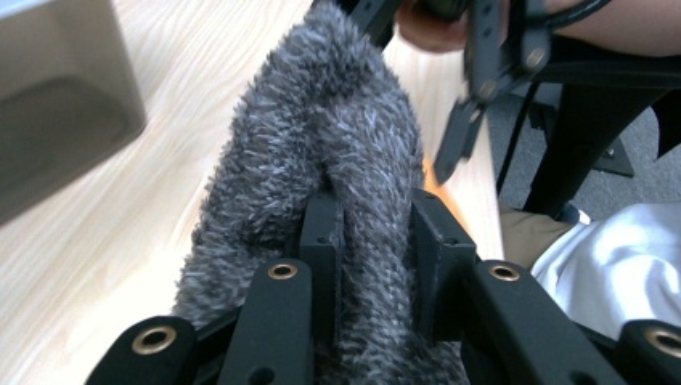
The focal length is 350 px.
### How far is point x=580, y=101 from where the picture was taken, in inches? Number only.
15.6

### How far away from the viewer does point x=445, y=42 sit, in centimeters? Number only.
19.7

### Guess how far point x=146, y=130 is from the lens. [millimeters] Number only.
291

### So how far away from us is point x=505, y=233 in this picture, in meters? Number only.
0.381

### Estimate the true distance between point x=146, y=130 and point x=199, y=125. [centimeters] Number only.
4.3

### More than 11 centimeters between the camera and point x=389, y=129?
no

